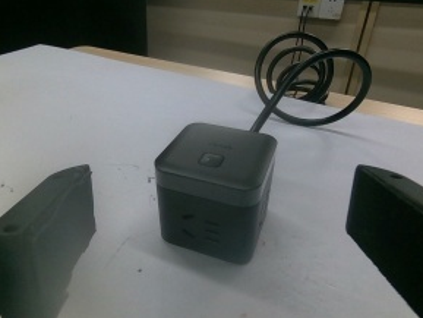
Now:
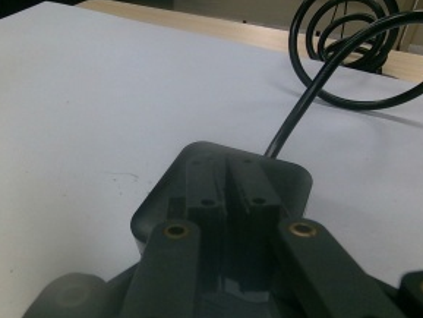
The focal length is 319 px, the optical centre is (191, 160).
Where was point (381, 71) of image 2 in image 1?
[325, 103]
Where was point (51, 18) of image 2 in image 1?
[47, 56]
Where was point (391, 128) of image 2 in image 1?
[332, 137]
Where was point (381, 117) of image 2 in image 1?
[325, 131]
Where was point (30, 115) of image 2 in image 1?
[37, 125]
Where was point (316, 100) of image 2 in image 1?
[277, 119]
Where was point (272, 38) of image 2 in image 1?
[237, 80]
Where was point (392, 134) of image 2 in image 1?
[333, 140]
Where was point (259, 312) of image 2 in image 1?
[246, 217]
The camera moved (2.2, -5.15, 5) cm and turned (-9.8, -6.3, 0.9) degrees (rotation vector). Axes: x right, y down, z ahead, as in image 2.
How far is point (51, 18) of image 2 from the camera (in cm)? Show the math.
In image 1: (47, 56)
Lens distortion: small
With the camera's turn undone = (47, 56) rotated by (9.8, 6.3, -0.9) degrees = (77, 0)
Parallax in x = 77 - 51 = 26 px
Pixels from centre = 77 - 191 = -114 px
Depth = (focal length × move right - pixels from centre × move ahead) / parallax = (319 × 2.2 - (-114) × 5) / 26 = (701.8 - (-570)) / 26 = 1271.8 / 26 = 48.9 cm
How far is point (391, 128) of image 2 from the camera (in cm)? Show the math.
In image 1: (332, 137)
Lens distortion: small
With the camera's turn undone = (332, 137) rotated by (9.8, 6.3, -0.9) degrees = (380, 75)
Parallax in y = 75 - 128 = -53 px
Pixels from centre = 75 - 160 = -85 px
Depth = (focal length × move down - pixels from centre × move ahead) / parallax = (319 × (-5.15) - (-85) × 5) / (-53) = (-1642.85 - (-425)) / (-53) = -1217.85 / (-53) = 23.0 cm
